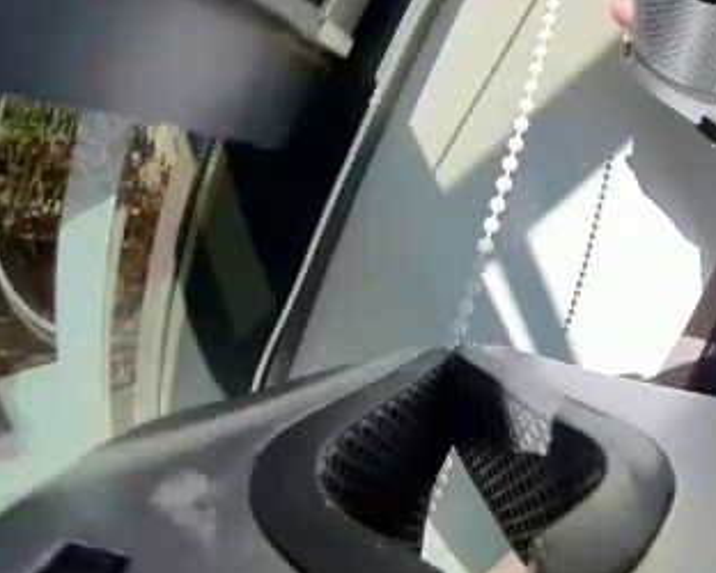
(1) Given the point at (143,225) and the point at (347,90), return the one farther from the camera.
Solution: The point at (143,225)
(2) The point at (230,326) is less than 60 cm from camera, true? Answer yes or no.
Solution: Yes
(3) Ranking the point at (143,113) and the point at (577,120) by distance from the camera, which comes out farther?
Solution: The point at (577,120)
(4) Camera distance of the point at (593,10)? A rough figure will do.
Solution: Approx. 14 cm
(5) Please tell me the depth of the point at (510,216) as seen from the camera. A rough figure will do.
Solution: Approx. 20 cm
